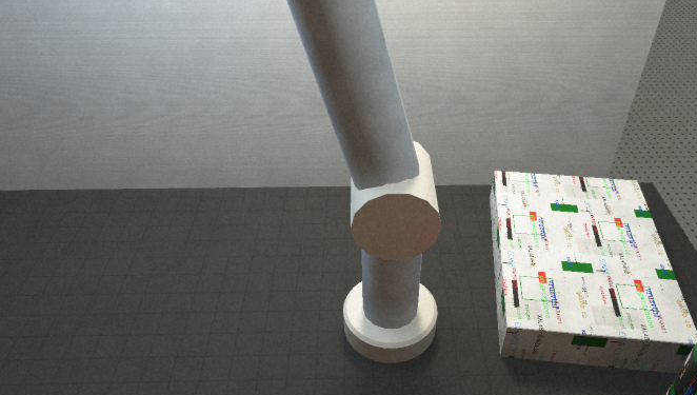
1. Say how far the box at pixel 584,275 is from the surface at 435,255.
19.3 cm
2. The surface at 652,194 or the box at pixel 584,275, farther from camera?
The surface at 652,194
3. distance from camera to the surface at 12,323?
69.4 cm
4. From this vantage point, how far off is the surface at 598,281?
64.4 cm
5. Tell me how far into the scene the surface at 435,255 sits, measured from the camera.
76.0 cm
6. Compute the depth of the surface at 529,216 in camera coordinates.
73.5 cm
